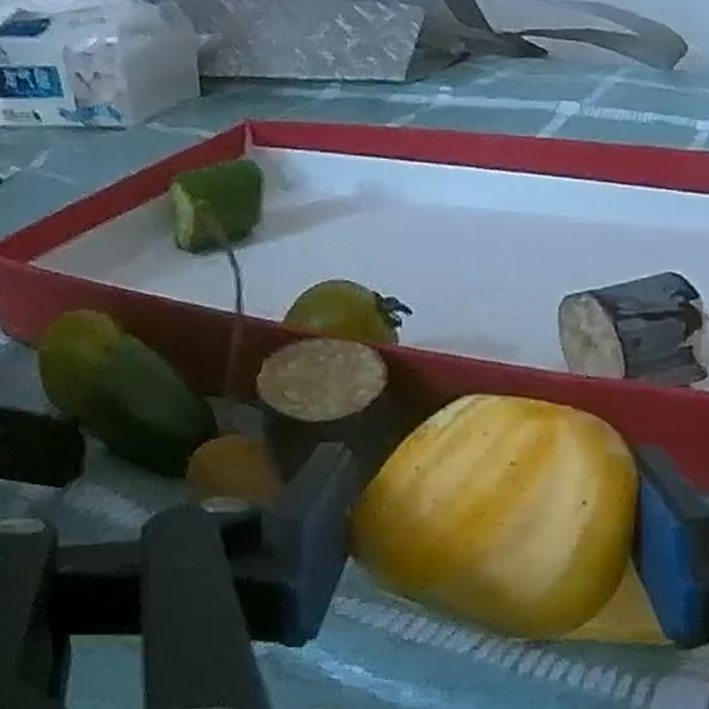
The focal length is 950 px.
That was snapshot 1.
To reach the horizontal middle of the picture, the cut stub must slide left.
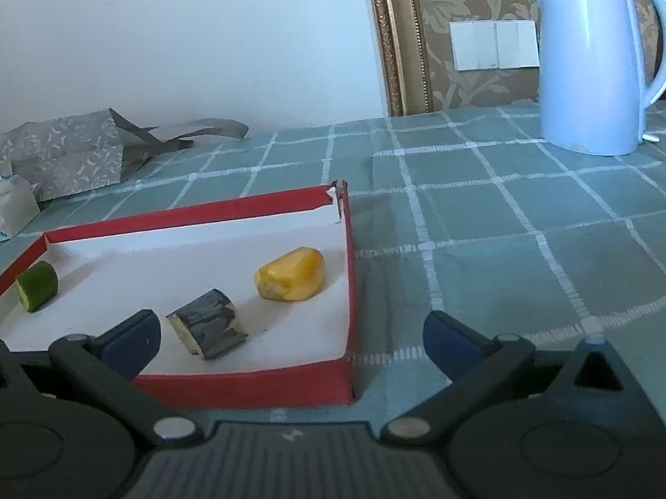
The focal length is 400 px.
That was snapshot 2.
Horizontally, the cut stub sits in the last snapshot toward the left.
